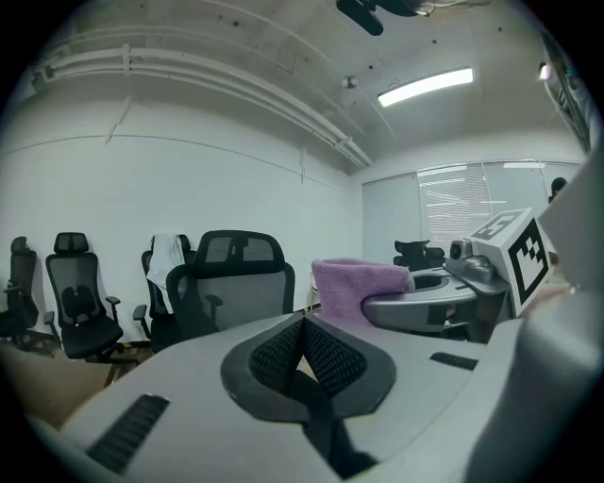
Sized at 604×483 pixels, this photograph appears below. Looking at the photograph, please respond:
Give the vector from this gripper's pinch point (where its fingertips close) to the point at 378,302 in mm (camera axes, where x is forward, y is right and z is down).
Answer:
(2, 60, -1)

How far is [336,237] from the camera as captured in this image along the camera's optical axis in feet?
8.145

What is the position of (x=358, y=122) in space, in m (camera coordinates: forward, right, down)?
(2.100, 1.043, -2.275)

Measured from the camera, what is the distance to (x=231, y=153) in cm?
139.7

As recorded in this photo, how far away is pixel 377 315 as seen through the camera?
112 millimetres

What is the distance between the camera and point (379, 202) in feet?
7.849

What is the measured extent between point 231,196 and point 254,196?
267 mm

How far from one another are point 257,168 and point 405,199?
2348mm

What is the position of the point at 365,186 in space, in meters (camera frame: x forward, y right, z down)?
(2.594, 1.257, -1.134)

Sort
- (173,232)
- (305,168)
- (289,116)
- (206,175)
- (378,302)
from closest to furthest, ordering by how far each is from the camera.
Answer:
(378,302) → (173,232) → (206,175) → (289,116) → (305,168)

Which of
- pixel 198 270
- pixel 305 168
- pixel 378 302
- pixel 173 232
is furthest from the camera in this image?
pixel 305 168

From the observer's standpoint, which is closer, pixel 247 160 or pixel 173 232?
pixel 173 232

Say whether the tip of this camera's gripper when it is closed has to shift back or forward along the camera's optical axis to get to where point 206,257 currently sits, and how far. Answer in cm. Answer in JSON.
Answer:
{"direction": "forward", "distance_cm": 31.4}

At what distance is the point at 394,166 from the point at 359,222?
123.9 centimetres

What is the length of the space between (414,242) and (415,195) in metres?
1.517

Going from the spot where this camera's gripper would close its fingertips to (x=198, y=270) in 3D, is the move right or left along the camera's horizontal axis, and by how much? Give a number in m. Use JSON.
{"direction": "left", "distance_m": 0.350}

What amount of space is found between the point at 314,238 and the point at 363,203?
1330 mm

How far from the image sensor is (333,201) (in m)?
2.472

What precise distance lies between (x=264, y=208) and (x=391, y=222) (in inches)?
82.39

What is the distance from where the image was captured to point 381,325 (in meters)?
0.109

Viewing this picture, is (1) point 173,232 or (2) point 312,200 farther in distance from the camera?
(2) point 312,200

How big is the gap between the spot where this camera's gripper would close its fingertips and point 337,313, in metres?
0.038

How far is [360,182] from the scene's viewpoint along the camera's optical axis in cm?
266.3

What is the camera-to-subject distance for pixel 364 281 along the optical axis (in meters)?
0.125

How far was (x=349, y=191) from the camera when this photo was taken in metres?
2.791

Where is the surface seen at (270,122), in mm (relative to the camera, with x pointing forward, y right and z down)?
(1683, -466, -1764)
